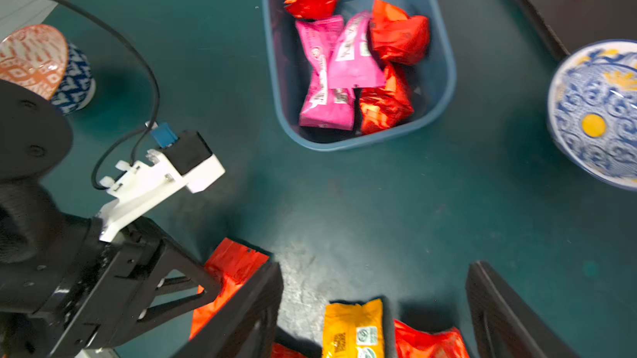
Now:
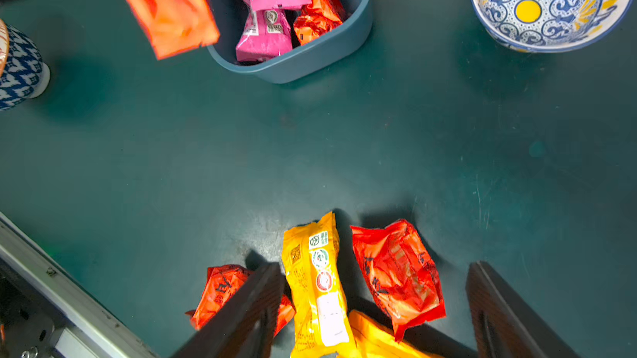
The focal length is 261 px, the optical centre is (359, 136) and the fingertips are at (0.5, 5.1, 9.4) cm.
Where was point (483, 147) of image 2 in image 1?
[536, 256]
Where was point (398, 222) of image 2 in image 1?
[449, 332]
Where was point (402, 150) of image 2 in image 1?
[451, 242]
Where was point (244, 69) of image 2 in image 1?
[310, 144]
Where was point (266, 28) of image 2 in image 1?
[333, 98]
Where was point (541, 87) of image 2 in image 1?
[599, 204]
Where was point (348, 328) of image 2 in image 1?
out of view
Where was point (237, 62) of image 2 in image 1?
[298, 127]
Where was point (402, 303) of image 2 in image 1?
out of view
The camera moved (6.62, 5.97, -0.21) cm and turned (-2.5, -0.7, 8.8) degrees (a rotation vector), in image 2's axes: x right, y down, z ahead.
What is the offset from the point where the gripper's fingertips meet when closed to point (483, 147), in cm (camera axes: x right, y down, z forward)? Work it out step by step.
Same point in image 1: (536, 256)
Lens distortion: small
Corrected for the turn = (536, 256) rotated by (2.5, 0.7, -8.8) degrees = (553, 215)
Parallax in x = 553 - 483 = 70 px
Pixels from centre = 553 - 359 = 194 px
Depth = (focal length * move right - pixels from centre * move ahead) / parallax = (261 * 6.62 - 194 * (-0.21)) / 70 = (1727.82 - (-40.74)) / 70 = 1768.56 / 70 = 25.3 cm
Right of the camera = (x - centre x) * depth / focal length = (483 - 359) * 25.3 / 261 = 12.0 cm
Down from the camera = (y - centre y) * depth / focal length = (147 - 136) * 25.3 / 261 = 1.1 cm
Offset = (right, down, depth) - fingertips = (12.0, 1.1, 25.3) - (0.5, 5.1, 9.4) = (11.5, -4.0, 15.9) cm
Is that point where the fingertips would close? no
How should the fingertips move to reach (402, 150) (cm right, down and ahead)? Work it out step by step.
Same point in image 1: (451, 242)
Lens distortion: small
Corrected for the turn = (451, 242) rotated by (2.5, 0.7, -8.8) degrees = (467, 214)
Parallax in x = 467 - 402 = 65 px
Pixels from centre = 467 - 359 = 108 px
Depth = (focal length * move right - pixels from centre * move ahead) / parallax = (261 * 6.62 - 108 * (-0.21)) / 65 = (1727.82 - (-22.68)) / 65 = 1750.5 / 65 = 26.9 cm
Right of the camera = (x - centre x) * depth / focal length = (402 - 359) * 26.9 / 261 = 4.4 cm
Down from the camera = (y - centre y) * depth / focal length = (150 - 136) * 26.9 / 261 = 1.4 cm
Offset = (right, down, depth) - fingertips = (4.4, 1.4, 26.9) - (0.5, 5.1, 9.4) = (3.9, -3.7, 17.5) cm
Is that point where the fingertips would close? no
